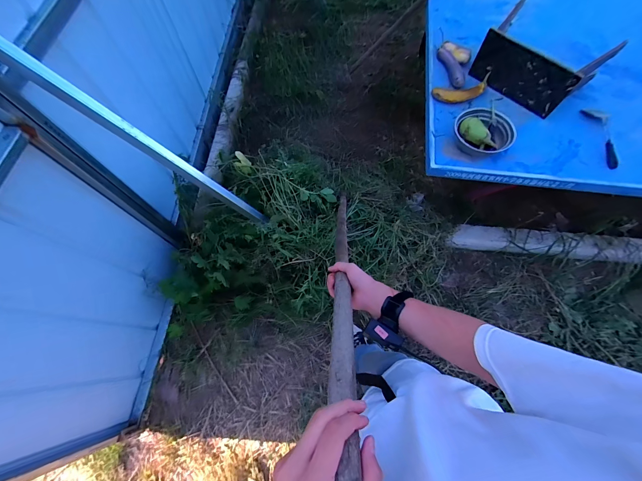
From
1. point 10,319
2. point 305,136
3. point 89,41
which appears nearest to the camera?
point 10,319

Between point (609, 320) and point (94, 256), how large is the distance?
2.236 m

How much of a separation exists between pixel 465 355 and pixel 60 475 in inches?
72.56

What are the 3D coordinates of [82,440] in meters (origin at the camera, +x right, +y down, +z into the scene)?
(-0.872, 0.733, 1.009)

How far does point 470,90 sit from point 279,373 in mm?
1492

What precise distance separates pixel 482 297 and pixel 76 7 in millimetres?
1909

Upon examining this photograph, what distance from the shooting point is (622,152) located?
119.4 centimetres

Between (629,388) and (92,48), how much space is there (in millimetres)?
1420

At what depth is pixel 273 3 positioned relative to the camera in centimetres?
203.7

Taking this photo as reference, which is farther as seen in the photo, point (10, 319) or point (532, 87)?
point (532, 87)

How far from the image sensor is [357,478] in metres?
0.233

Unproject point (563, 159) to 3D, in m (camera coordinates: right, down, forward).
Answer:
(0.893, -0.299, 1.012)

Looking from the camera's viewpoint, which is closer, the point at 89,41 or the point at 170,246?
the point at 89,41

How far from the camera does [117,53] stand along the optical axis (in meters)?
1.027

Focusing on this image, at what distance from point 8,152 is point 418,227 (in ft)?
4.625

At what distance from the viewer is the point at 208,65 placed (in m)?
1.632

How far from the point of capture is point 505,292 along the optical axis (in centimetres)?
135.0

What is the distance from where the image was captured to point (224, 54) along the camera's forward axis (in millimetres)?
1794

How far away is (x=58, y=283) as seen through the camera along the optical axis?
0.920 metres

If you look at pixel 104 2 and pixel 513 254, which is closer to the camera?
pixel 104 2

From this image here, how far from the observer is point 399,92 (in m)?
1.805

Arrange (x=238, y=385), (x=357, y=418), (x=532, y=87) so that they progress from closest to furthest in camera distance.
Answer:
(x=357, y=418) → (x=532, y=87) → (x=238, y=385)

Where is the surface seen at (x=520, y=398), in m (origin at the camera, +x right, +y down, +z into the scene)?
(0.232, 0.183, 0.320)
